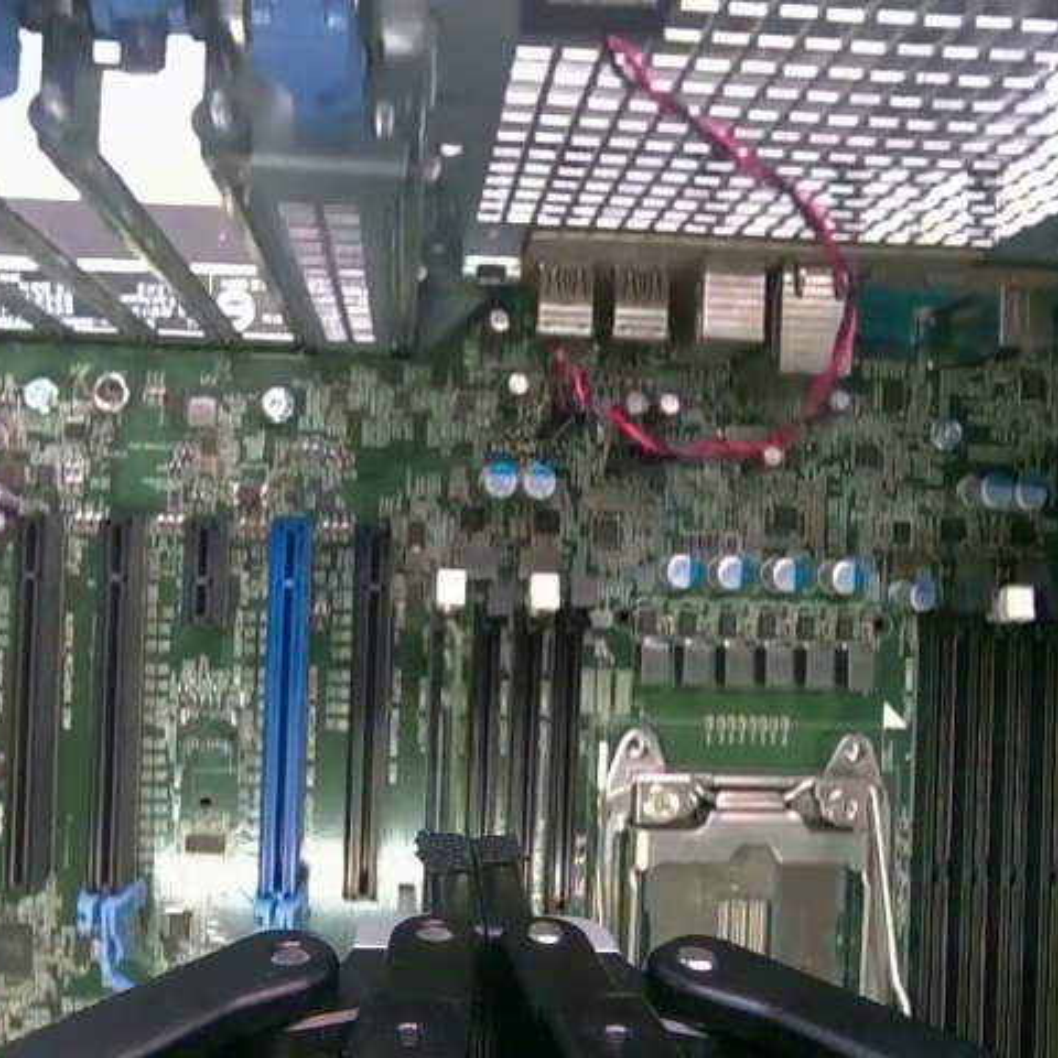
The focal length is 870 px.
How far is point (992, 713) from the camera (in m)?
0.22
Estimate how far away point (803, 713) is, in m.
0.22
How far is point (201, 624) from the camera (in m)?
0.21
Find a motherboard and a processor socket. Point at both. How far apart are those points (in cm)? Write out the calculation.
Motherboard: at (261, 618), depth ≈ 21.8 cm
Processor socket: at (770, 865), depth ≈ 21.8 cm
Gap across the image ≈ 14.3 cm
Depth gap = 21.8 - 21.8 = 0.0 cm
Distance = √(gap across the image² + depth gap²) = √(14.3² + 0.0²) = 14.3 cm
